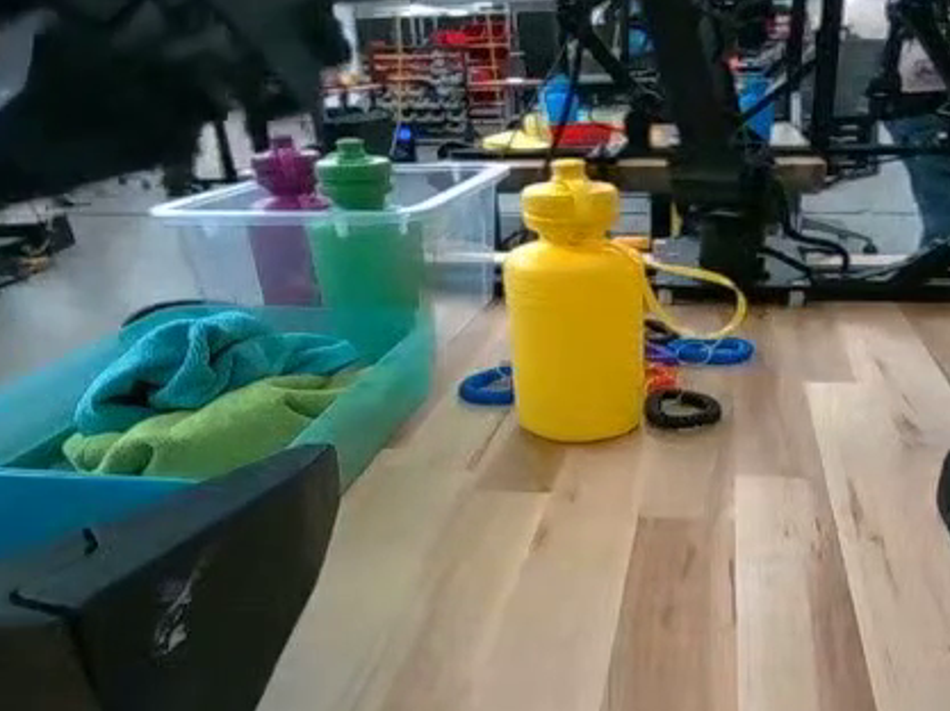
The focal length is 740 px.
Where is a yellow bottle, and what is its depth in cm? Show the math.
Position in the image: (572, 276)
Endpoints: (506, 300), (643, 300)
Size in pixels = 643 - 506 = 137 px
Real size ~ 8.8 cm
Distance = focal length * real size / size in pixels = 740 * 8.8 / 137 = 47.5 cm
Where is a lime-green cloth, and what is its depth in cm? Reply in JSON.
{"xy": [194, 445], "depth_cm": 39.6}
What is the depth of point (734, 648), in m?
0.327
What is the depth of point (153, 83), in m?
0.241
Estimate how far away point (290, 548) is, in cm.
7.9
